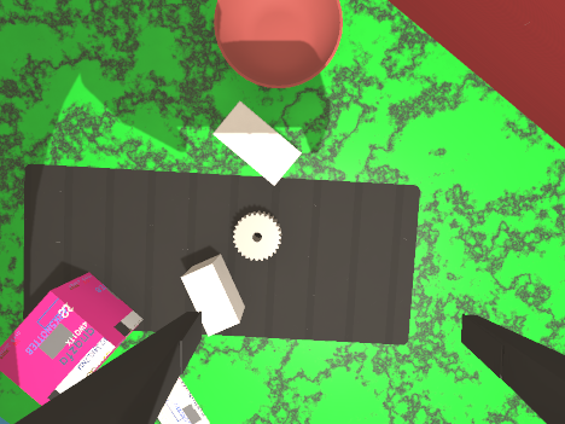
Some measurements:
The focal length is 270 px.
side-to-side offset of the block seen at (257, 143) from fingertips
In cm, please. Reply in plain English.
From here, 5.3cm left.
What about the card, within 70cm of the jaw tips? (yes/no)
Yes
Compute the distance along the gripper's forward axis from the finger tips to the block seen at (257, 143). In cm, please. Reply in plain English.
About 20.5cm along the axis.
